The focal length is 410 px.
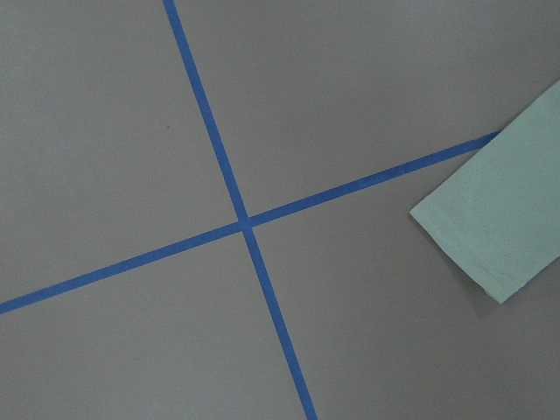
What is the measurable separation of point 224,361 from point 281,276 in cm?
9.8

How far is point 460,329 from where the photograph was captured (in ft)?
1.268

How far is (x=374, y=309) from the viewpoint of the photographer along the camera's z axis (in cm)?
38.8

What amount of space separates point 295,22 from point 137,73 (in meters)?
0.160

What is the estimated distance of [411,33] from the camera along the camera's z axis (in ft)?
1.280

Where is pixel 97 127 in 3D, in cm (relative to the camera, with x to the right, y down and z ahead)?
(-17.7, -8.2, 39.4)

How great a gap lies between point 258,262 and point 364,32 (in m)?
0.243

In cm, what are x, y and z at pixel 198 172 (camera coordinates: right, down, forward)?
(-7.9, -3.8, 39.2)

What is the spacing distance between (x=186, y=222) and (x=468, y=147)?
279 millimetres

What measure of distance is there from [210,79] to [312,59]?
0.100 m

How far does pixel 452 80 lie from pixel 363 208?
149 mm

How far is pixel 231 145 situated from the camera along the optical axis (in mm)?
392

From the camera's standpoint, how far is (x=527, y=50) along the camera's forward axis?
1.273 feet

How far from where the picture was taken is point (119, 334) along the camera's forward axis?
15.42 inches

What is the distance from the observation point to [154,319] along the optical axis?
39.1 cm

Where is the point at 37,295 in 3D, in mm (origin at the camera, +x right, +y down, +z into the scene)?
(-236, 80, 393)

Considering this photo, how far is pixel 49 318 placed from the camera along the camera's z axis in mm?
393

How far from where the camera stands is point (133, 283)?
15.43 inches
